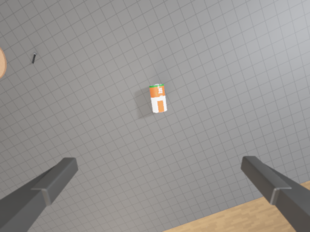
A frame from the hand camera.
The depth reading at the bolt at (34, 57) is 33.8 cm.
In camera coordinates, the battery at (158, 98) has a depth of 32.5 cm.
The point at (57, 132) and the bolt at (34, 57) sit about 18.5 cm from each other.
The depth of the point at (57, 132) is 38.6 cm.
